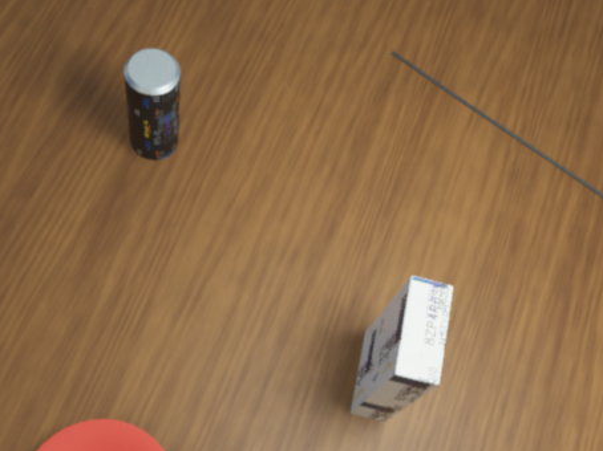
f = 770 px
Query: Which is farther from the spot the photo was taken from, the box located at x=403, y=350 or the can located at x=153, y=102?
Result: The can.
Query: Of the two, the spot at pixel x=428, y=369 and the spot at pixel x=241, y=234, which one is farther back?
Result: The spot at pixel x=241, y=234.
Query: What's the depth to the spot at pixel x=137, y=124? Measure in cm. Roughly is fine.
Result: 79 centimeters.
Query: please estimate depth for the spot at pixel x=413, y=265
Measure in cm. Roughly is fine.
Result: 85 centimeters.
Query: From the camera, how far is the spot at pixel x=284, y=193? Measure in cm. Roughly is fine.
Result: 86 centimeters.
